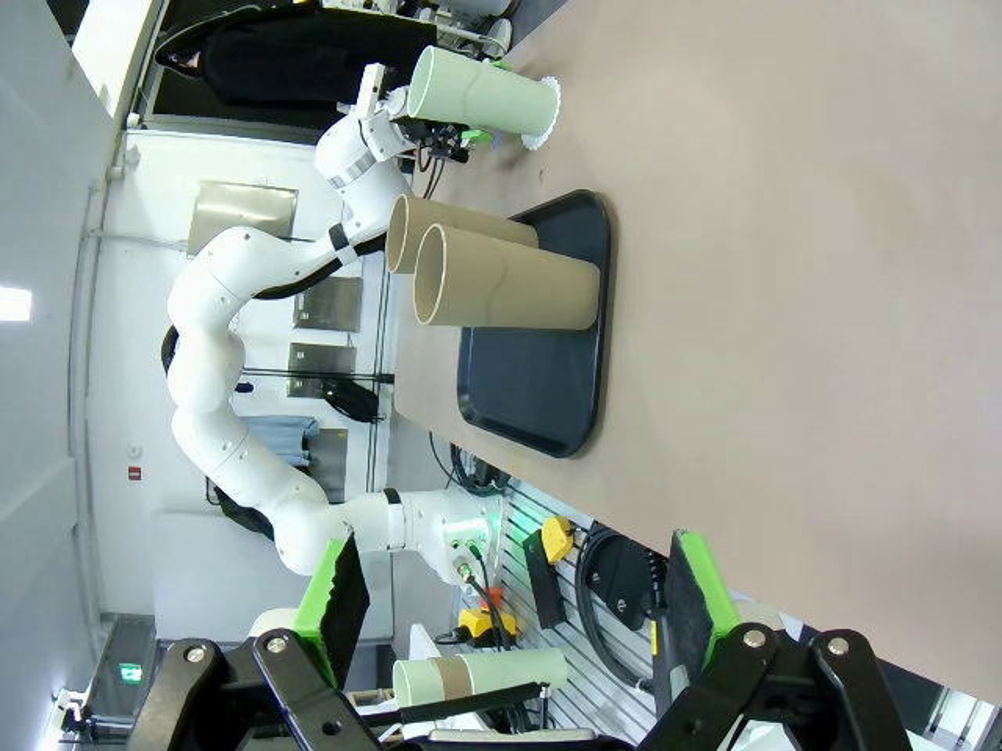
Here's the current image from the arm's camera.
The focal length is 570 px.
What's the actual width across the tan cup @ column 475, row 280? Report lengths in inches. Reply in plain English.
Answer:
About 2.8 inches, judging by the image.
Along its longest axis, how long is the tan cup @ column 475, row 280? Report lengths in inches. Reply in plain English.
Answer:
About 6.6 inches.
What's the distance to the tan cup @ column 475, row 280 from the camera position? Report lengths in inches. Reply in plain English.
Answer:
The tan cup @ column 475, row 280 sits about 17.5 inches away.
